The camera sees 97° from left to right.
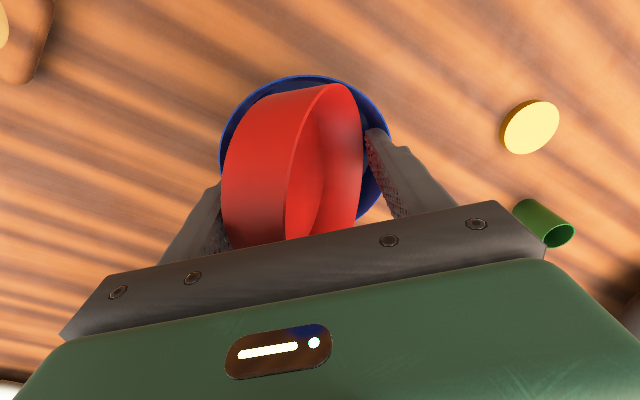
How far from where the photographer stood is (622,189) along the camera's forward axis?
0.284 metres

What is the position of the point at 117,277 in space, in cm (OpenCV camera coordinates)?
(-5.7, 2.2, 8.0)

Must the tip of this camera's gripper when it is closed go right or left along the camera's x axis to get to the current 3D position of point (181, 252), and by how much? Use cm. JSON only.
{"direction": "left", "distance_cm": 4.3}

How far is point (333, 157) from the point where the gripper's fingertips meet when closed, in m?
0.018

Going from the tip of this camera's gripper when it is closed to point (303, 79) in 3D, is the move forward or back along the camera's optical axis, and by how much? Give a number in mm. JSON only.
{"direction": "back", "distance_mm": 29}

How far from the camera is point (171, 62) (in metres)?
0.198

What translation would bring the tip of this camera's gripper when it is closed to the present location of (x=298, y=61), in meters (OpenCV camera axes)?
(-0.008, -0.074, 0.020)

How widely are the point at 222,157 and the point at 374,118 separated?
0.092 metres

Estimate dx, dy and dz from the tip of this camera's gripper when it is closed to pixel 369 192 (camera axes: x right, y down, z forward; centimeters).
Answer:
(4.1, 2.0, 1.1)

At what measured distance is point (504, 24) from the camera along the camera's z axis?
0.201 m

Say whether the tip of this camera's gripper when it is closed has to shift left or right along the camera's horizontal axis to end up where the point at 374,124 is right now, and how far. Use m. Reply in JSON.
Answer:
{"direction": "right", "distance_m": 0.041}

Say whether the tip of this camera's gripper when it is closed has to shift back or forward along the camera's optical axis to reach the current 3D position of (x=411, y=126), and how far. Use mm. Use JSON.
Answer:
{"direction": "forward", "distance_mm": 51}

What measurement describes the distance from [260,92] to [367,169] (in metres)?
0.090

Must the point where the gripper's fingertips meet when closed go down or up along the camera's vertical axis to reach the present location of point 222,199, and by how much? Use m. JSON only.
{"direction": "down", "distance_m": 0.025}

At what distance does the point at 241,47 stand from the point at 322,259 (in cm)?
18.4

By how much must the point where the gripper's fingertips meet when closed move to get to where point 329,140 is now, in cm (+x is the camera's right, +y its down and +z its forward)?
(1.3, -1.3, 0.1)

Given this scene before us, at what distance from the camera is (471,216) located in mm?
70

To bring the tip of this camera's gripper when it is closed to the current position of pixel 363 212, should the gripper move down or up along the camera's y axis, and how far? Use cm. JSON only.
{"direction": "down", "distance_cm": 3.4}

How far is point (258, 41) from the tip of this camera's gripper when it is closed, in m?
0.091

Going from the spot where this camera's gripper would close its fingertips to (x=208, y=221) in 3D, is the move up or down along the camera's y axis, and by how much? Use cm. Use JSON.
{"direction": "down", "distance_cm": 3.4}
